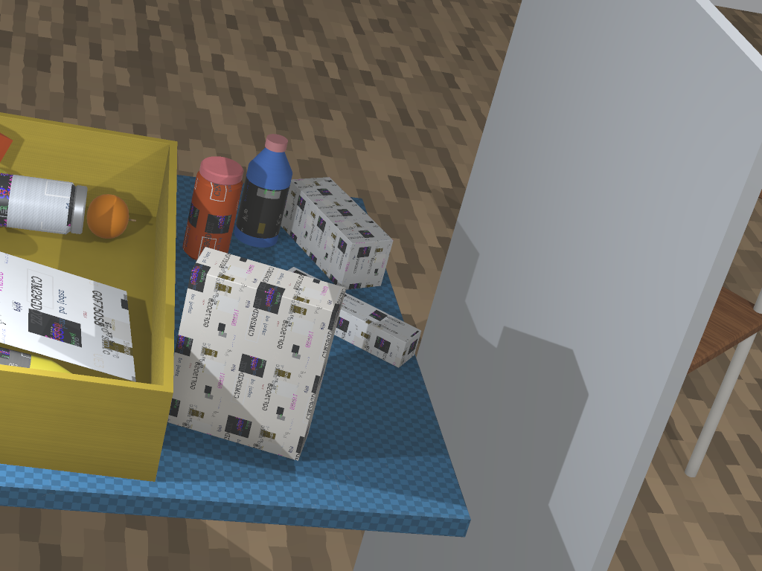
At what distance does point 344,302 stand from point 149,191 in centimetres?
34.2

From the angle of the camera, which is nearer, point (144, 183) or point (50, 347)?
point (50, 347)

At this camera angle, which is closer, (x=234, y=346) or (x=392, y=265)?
(x=234, y=346)

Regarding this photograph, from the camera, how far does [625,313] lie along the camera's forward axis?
1773 mm

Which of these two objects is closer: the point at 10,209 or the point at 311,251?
the point at 10,209

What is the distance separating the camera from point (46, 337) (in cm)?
171.3

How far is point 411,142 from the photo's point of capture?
4815 millimetres

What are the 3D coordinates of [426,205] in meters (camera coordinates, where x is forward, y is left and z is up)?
(4.450, -0.132, 0.235)

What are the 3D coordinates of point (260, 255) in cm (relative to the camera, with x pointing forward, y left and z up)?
(212.5, 16.9, 4.2)

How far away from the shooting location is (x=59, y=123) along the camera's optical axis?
6.755 ft

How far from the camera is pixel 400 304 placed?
3921 mm

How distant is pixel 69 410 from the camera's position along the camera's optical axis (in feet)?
5.205

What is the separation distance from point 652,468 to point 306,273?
1.669 m

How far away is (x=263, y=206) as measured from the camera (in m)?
2.111

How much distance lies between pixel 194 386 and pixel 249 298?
0.138 meters

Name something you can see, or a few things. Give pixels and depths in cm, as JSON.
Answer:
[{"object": "box", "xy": [336, 233], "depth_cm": 208.7}]

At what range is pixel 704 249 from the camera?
1602 mm

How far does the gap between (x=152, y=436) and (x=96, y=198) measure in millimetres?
527
